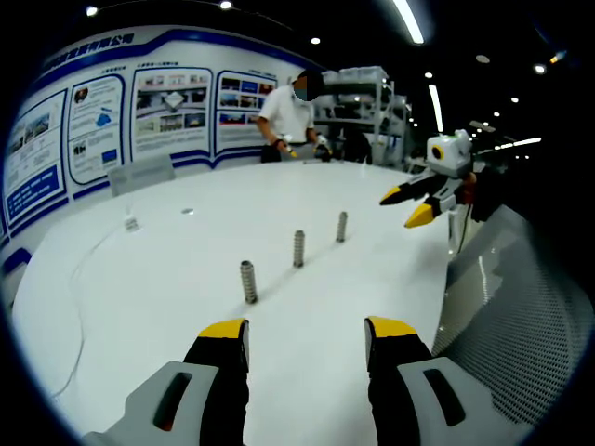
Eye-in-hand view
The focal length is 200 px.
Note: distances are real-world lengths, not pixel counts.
A straight line from the spot at (269, 72) to the spot at (273, 119) would be 5 ft long.
The spot at (160, 105) lies at a distance from the spot at (337, 86) of about 7 ft.
The spot at (469, 244) has a depth from the camera of 1 ft.
Relative to the camera, the spot at (160, 105) sits at a depth of 4 ft.
Between the spot at (269, 72) and the spot at (273, 119), the object deeper in the scene is the spot at (269, 72).
Between the spot at (341, 310) and the spot at (330, 85), the one lying at greater depth is the spot at (330, 85).
